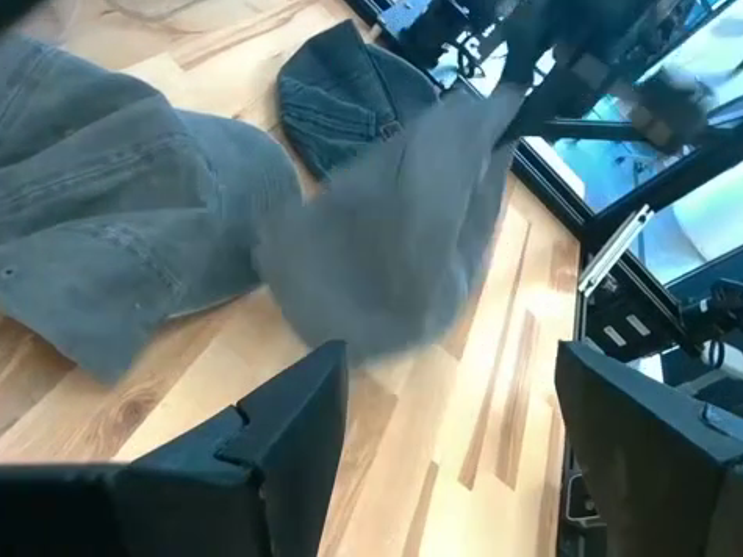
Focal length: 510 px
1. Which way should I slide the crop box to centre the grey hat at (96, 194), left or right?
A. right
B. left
B
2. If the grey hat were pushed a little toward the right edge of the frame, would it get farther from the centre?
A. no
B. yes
A
